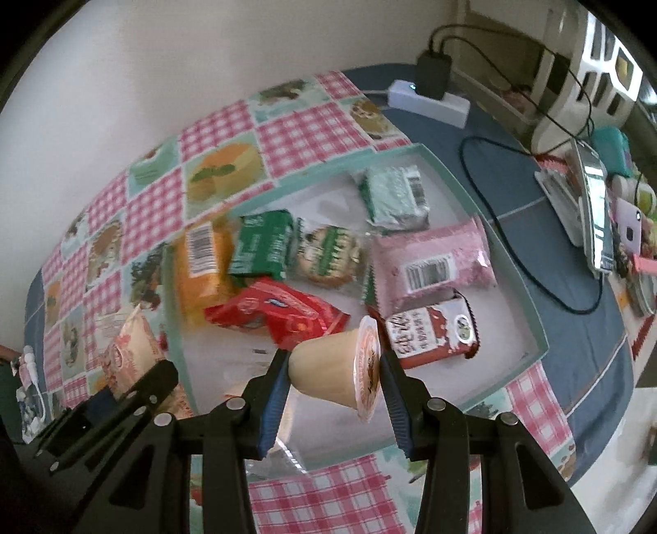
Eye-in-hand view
Question: How far back from the lens is point (x=345, y=77)?
Answer: 31.4 cm

Question: In the actual world, point (x=485, y=103) is how far from point (x=228, y=403)?
Answer: 51.1 cm

Question: Point (x=405, y=244) closer than 32 cm to the lens? Return a boolean.
Answer: True

Question: Range to point (x=228, y=403)?
Answer: 7.3 cm

Question: Please verify whether the lens is less than 50 cm from point (x=498, y=185). Return a boolean.
Answer: True

